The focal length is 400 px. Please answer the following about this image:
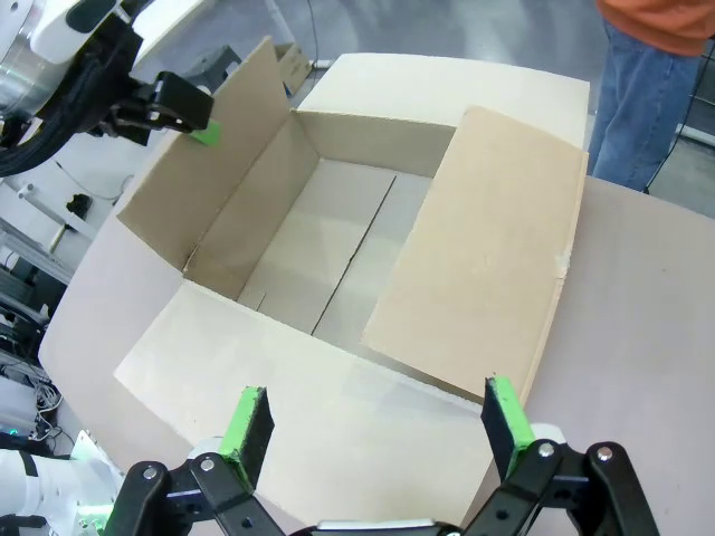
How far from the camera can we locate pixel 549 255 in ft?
0.945

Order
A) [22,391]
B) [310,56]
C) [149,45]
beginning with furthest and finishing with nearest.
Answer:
[310,56]
[22,391]
[149,45]

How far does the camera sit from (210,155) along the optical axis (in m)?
0.384

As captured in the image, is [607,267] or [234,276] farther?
[234,276]

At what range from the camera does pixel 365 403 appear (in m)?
0.290

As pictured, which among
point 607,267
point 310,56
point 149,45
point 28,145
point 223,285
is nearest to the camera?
point 28,145

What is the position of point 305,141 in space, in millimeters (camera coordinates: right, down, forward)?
(-71, -180, 515)

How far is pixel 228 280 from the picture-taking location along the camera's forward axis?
1.552ft

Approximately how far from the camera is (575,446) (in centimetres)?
31.4

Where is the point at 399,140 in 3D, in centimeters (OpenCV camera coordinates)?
(4.7, -15.8, 44.9)

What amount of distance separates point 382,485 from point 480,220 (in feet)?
0.679

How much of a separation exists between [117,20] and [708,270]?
0.591 m

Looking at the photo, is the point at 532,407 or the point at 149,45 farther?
the point at 149,45

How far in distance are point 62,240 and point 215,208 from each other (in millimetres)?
2655

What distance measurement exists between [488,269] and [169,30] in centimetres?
143.9

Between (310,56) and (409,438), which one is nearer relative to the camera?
(409,438)

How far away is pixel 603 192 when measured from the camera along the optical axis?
16.14 inches

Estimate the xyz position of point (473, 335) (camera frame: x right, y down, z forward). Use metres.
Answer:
(0.079, 0.041, 0.272)

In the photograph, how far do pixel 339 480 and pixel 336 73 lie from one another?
18.78 inches

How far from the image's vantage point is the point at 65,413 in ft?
5.112

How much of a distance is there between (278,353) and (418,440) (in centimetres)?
13.8

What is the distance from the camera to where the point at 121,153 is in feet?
8.186

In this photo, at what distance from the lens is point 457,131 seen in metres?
0.330
